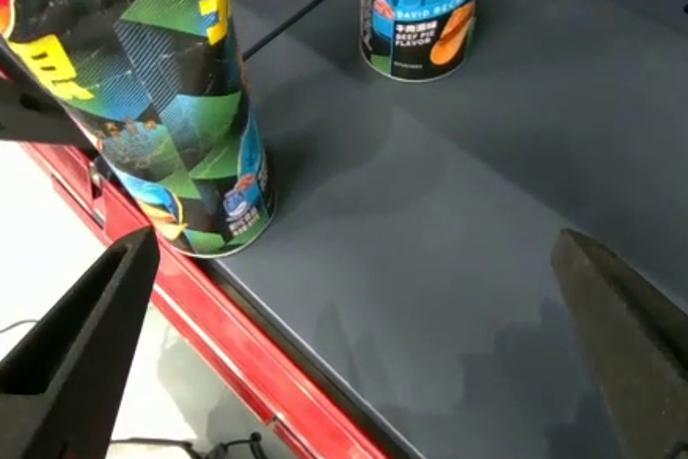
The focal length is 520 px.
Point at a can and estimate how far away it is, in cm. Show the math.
Location: (418, 11)
Edges: (362, 30), (472, 30)
Size in pixels = 472 - 362 = 110 px
True size ≈ 5.8 cm
Distance from the camera = focal length · true size / size in pixels = 520 · 5.8 / 110 = 27.4 cm
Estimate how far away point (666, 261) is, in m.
0.24
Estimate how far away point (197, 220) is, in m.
0.23
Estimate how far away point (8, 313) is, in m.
1.29
